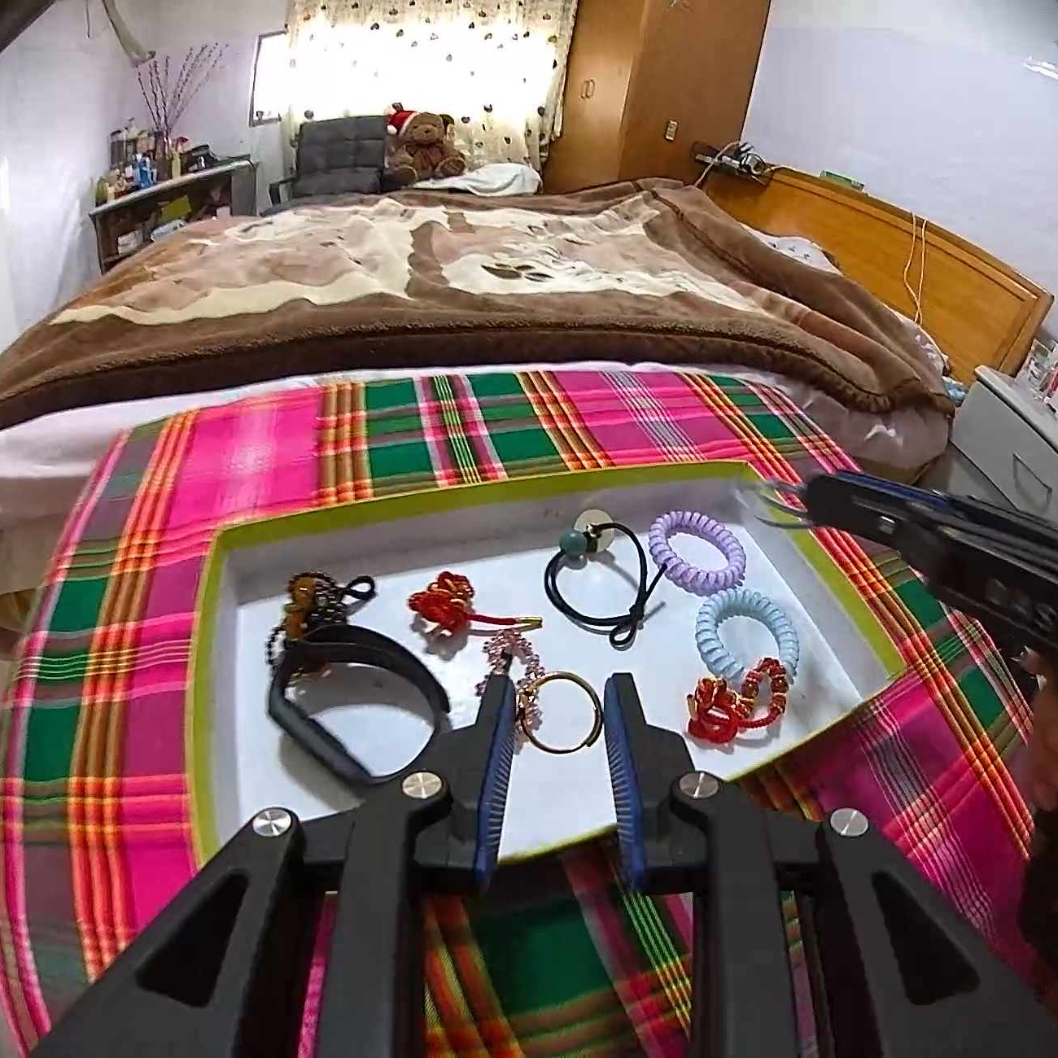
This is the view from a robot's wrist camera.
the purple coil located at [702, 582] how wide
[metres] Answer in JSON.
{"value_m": 0.054}
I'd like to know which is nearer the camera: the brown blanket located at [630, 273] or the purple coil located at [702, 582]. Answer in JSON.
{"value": "purple coil"}
